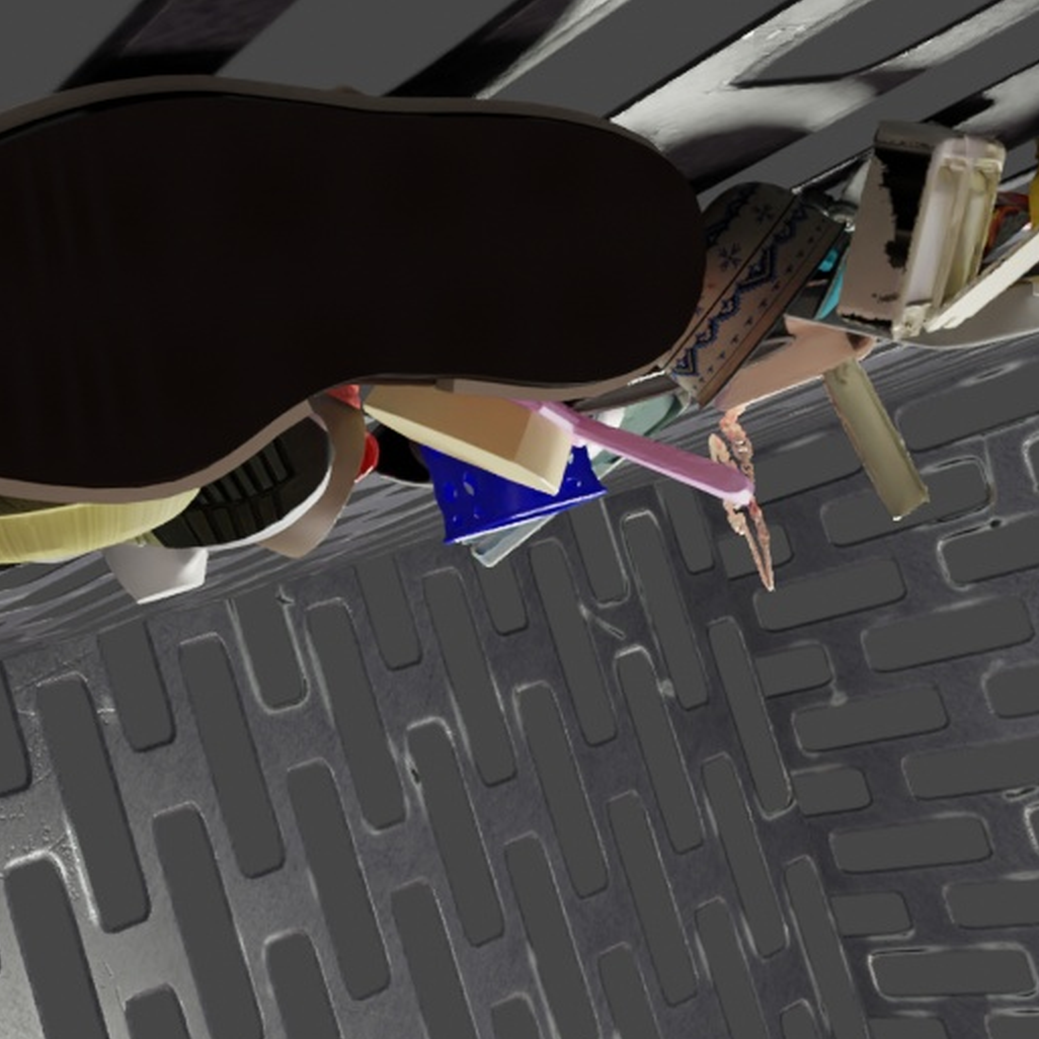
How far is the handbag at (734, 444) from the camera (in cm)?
126.5
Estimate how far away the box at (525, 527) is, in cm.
133.1
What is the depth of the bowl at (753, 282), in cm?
90.8
